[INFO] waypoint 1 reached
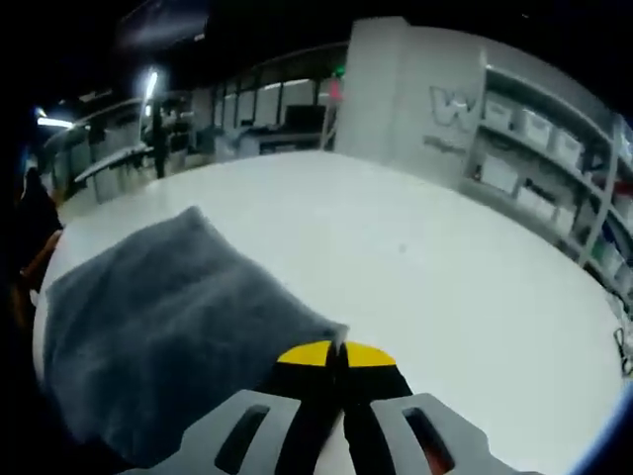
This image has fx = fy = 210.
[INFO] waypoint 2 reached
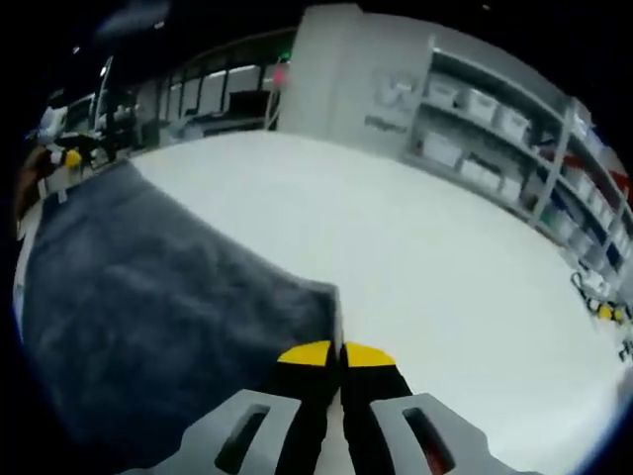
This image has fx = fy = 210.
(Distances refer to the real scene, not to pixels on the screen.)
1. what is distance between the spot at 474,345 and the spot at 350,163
It's about 54.3 centimetres.
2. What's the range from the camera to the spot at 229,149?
Its depth is about 51.0 centimetres.
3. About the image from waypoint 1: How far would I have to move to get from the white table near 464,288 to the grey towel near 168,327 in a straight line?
Straight line: 33.5 centimetres.
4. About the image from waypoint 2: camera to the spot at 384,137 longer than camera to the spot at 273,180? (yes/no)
yes
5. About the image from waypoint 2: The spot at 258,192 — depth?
It's roughly 29.7 centimetres from the lens.
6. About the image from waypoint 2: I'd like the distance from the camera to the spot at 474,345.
Estimated at 13.7 centimetres.
